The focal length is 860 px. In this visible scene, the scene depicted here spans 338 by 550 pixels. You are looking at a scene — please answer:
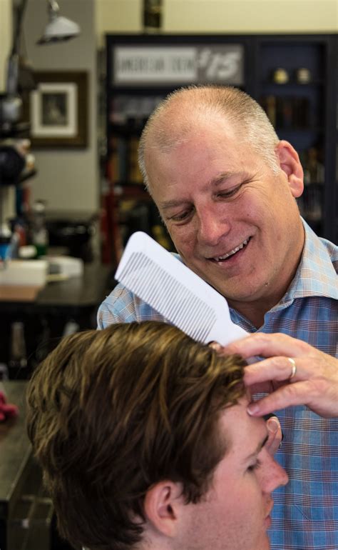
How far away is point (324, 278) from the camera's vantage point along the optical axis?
1691 millimetres

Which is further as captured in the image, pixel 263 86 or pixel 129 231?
pixel 263 86

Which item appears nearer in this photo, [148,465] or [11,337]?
[148,465]

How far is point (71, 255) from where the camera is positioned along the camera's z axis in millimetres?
6664

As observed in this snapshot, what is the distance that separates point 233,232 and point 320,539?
1.99 ft

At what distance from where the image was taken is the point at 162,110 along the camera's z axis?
1716 mm

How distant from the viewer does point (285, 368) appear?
1313mm

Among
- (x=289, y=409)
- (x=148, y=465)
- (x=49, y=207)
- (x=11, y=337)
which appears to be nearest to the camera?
(x=148, y=465)

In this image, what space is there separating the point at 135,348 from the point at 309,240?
2.03 feet

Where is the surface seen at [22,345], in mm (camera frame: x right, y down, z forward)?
(-729, 349, 4277)

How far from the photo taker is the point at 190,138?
1.64m

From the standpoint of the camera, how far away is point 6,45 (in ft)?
19.4

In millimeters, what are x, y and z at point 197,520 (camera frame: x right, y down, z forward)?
(42, 369, 1295)

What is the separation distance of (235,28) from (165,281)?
8.03 meters

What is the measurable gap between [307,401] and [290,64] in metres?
7.84

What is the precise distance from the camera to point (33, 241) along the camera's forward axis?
5543mm

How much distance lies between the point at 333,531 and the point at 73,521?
0.57m

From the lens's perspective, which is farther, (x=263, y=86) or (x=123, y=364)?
(x=263, y=86)

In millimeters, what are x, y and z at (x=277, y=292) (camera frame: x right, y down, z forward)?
(221, 35, 1745)

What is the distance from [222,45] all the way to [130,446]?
759 centimetres

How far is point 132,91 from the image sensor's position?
8578 millimetres

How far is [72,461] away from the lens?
1261 millimetres

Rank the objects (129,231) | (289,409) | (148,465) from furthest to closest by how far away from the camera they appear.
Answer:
(129,231) → (289,409) → (148,465)
